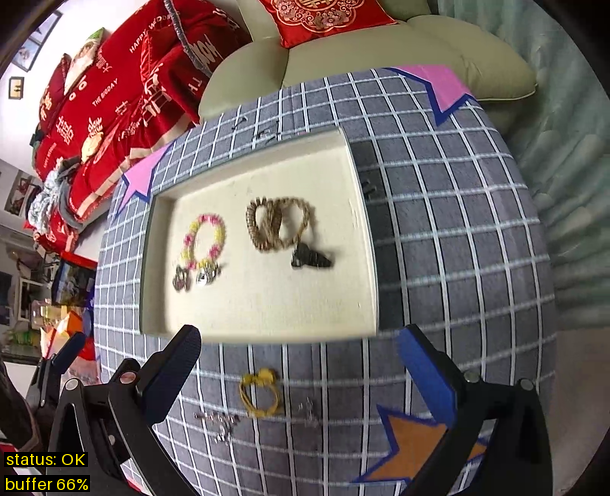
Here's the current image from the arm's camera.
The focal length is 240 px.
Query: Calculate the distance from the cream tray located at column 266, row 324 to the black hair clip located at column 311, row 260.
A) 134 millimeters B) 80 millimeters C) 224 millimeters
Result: B) 80 millimeters
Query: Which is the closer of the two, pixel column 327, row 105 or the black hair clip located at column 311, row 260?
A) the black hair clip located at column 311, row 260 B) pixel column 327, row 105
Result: A) the black hair clip located at column 311, row 260
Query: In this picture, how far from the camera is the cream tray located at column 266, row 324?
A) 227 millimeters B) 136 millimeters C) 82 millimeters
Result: A) 227 millimeters
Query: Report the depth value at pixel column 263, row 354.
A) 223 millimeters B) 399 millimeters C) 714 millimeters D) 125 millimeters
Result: A) 223 millimeters
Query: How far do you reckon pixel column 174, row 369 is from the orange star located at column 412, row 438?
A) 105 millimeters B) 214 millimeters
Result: B) 214 millimeters
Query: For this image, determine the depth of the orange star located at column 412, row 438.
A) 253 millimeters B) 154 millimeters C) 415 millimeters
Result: B) 154 millimeters
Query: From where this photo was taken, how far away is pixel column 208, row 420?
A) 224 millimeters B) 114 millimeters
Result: A) 224 millimeters
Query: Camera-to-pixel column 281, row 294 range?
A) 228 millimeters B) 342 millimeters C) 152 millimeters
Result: A) 228 millimeters
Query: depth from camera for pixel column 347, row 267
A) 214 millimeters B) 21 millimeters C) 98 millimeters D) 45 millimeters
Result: A) 214 millimeters
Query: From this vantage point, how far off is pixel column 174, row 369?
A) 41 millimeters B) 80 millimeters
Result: B) 80 millimeters
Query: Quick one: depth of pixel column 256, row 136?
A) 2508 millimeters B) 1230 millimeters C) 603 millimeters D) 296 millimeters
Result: D) 296 millimeters
